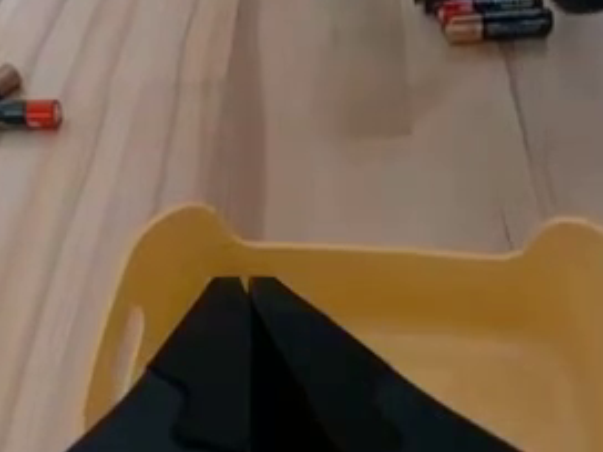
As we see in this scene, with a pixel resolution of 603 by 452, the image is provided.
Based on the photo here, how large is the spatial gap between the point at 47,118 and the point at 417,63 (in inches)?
7.55

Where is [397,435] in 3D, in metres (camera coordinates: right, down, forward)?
(0.008, 0.018, 0.064)

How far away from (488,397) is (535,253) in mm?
52

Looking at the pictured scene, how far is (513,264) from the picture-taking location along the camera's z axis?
24.9 centimetres

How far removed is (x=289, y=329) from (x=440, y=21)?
33.7cm

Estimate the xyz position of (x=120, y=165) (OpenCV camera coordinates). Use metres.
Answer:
(-0.089, -0.030, 0.342)

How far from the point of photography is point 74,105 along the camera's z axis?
0.37 m

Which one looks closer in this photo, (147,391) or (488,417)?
(147,391)

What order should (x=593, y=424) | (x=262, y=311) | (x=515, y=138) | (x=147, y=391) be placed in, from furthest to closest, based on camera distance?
(x=515, y=138) → (x=593, y=424) → (x=262, y=311) → (x=147, y=391)

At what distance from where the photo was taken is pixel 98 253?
306 millimetres

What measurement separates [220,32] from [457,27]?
12.8 cm

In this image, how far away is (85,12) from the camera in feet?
1.41

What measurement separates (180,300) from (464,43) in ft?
0.71

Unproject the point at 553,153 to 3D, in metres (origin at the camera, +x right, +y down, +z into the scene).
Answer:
(0.106, -0.032, 0.331)

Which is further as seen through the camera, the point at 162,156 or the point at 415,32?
the point at 415,32

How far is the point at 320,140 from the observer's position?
344 millimetres

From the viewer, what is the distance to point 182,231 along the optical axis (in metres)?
0.24

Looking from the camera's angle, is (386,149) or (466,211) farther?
(386,149)

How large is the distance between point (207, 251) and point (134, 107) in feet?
0.48

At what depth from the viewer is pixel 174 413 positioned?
64 mm

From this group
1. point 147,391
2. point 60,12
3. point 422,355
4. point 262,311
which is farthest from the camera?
point 60,12

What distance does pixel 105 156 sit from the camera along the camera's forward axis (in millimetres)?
346

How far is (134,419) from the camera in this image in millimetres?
63
